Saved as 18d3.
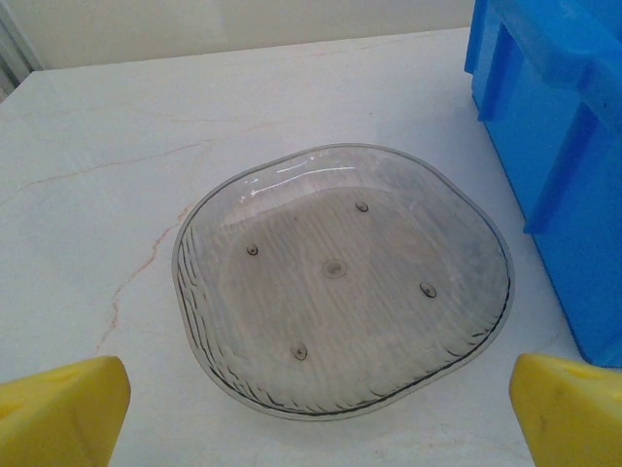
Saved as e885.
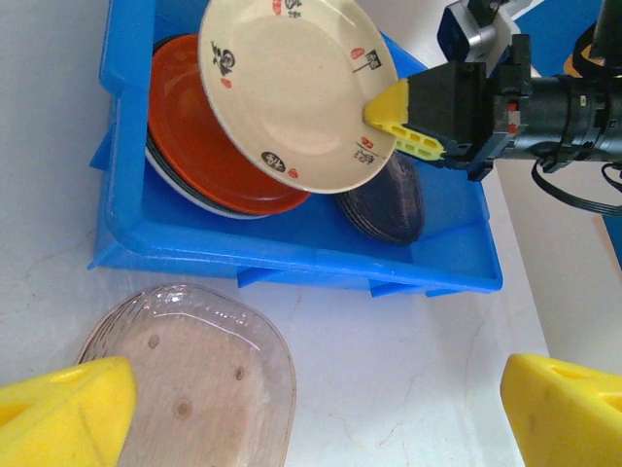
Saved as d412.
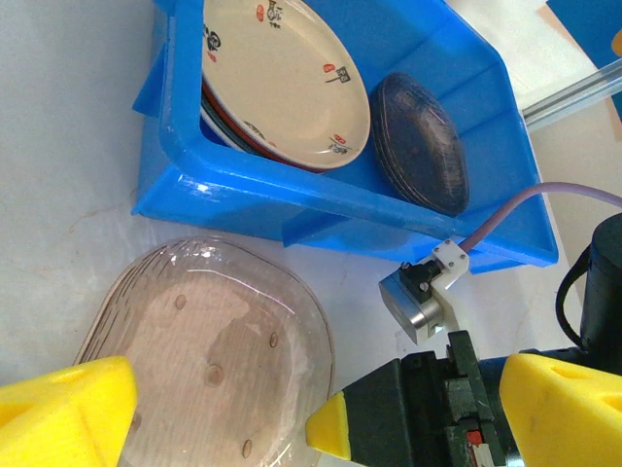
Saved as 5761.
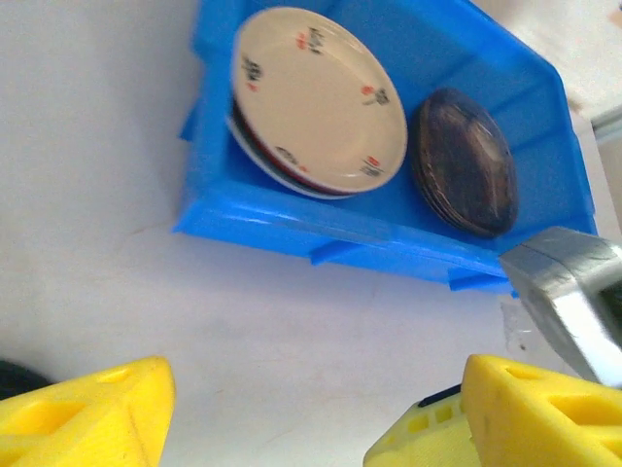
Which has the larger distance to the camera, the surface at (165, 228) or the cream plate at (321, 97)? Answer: The cream plate at (321, 97).
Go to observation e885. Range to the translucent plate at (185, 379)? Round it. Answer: It's about 24cm away.
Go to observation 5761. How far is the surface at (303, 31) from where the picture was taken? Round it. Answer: Its depth is about 30cm.
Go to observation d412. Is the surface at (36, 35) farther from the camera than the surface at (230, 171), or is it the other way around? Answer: My answer is the surface at (36, 35).
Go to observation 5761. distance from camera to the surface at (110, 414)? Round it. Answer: About 7cm from the camera.
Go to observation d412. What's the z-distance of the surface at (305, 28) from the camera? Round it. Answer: 31cm.
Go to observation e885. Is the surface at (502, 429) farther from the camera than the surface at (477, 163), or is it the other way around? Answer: The farther one is the surface at (502, 429).
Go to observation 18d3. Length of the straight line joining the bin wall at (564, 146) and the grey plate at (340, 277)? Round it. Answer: About 11cm apart.
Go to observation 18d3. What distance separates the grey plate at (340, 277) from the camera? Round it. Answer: Looks like 19cm.
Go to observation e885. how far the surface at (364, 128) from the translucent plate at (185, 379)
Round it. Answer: That's roughly 21cm.
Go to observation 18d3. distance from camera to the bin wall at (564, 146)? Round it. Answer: The bin wall at (564, 146) sits about 14cm away.
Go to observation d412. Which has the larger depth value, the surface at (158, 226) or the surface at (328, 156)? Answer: I'd go with the surface at (328, 156).
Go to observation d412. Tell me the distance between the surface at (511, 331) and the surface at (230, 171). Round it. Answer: Around 44cm.
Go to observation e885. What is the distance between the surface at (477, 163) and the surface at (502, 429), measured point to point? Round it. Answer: Looks like 39cm.
